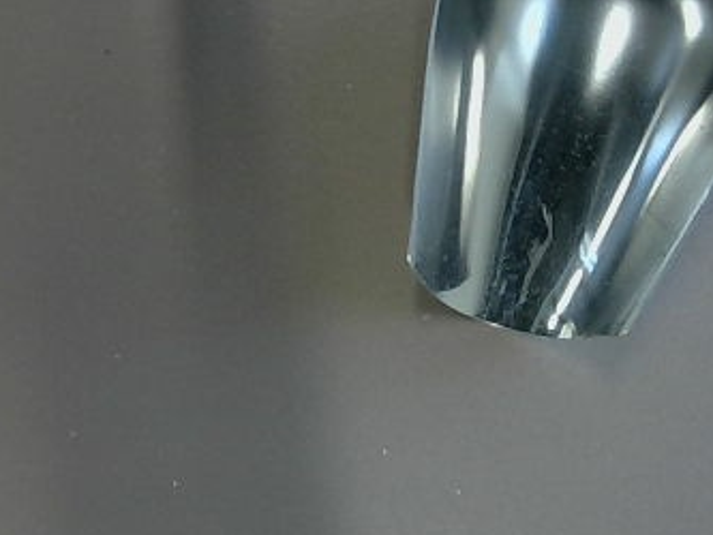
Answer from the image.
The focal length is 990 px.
Input: Could you estimate how far the spot at [709, 454] is from the camera?
[a] 47.2 centimetres
[b] 31.5 centimetres
Output: b
Input: Has the spot at [118, 501] got more than 15 centimetres of space between it and the camera?
[a] Yes
[b] No
Output: a
Input: I need to know if the spot at [3, 405] is closer than 18 centimetres to the camera.
[a] Yes
[b] No
Output: b
Input: How far from the camera would you say the spot at [311, 268] is?
[a] 58.3 centimetres
[b] 17.6 centimetres
[c] 106.0 centimetres
[d] 32.0 centimetres
Output: d
Input: Give the depth of the spot at [31, 435] relative to the camera.
[a] 68.9 centimetres
[b] 33.0 centimetres
Output: b
Input: How far into the scene is the spot at [386, 431], counting from the camera?
[a] 32.2 centimetres
[b] 45.2 centimetres
Output: a
Input: How distant is the spot at [311, 268] from the spot at [31, 435]?
[a] 10.5 centimetres
[b] 14.8 centimetres
Output: a
